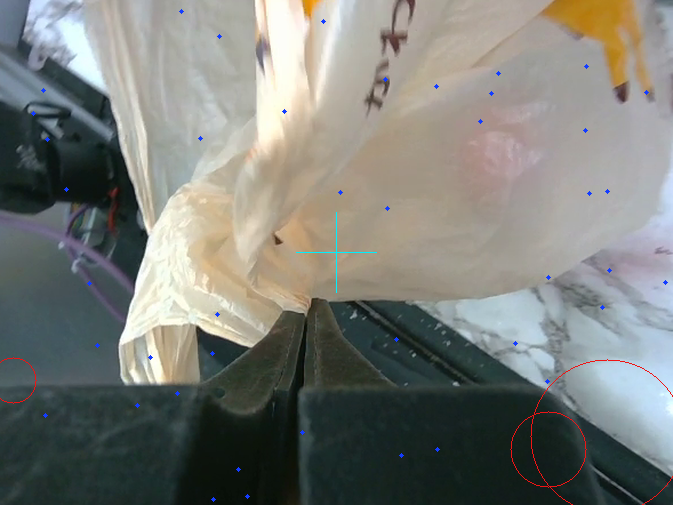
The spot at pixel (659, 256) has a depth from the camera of 25.0 cm.
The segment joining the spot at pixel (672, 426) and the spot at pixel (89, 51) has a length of 60.3 cm.
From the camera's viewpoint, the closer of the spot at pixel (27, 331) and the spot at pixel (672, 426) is the spot at pixel (672, 426).
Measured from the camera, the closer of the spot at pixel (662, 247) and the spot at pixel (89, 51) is the spot at pixel (662, 247).
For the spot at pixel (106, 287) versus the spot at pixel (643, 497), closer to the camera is the spot at pixel (643, 497).
